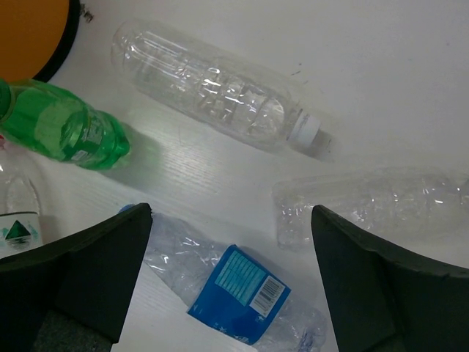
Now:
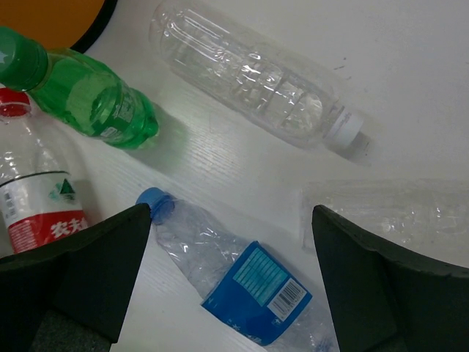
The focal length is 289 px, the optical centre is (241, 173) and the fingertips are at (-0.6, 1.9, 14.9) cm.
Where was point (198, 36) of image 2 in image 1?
[158, 55]
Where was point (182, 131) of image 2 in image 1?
[154, 147]
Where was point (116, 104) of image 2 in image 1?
[83, 128]
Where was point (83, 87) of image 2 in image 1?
[50, 115]
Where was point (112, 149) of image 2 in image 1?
[85, 172]
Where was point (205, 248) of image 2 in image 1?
[186, 257]
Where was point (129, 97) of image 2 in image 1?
[96, 119]
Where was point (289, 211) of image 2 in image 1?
[262, 212]
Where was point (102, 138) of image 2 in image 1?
[74, 162]
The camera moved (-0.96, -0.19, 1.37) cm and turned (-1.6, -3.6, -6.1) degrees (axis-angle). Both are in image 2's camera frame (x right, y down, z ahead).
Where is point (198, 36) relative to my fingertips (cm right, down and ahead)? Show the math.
In image 1: (158, 55)
Lens distortion: small
Without the rotation = (158, 55) rotated by (1.6, 3.6, 6.1) degrees = (190, 40)
Parallax in x = 190 - 198 = -8 px, too small to triangulate
Depth by eye ≈ 26.6 cm
Right of the camera ≈ -4.0 cm
Down from the camera ≈ -12.8 cm
From the fingertips = (right, down, depth) - fingertips = (-4.0, -12.8, 26.6) - (-0.6, 1.9, 14.9) = (-3.4, -14.7, 11.7) cm
Is that point where the fingertips would close? no
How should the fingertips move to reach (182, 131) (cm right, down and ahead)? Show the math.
In image 1: (154, 147)
Lens distortion: small
Without the rotation = (154, 147) rotated by (1.6, 3.6, 6.1) degrees = (177, 131)
Parallax in x = 177 - 182 = -5 px, too small to triangulate
Depth by eye ≈ 30.0 cm
Right of the camera = (x - centre x) × depth / focal length = (182 - 241) × 30.0 / 289 = -6.1 cm
Down from the camera = (y - centre y) × depth / focal length = (131 - 173) × 30.0 / 289 = -4.4 cm
From the fingertips = (right, down, depth) - fingertips = (-6.1, -4.4, 30.0) - (-0.6, 1.9, 14.9) = (-5.5, -6.3, 15.1) cm
Is that point where the fingertips would close? no
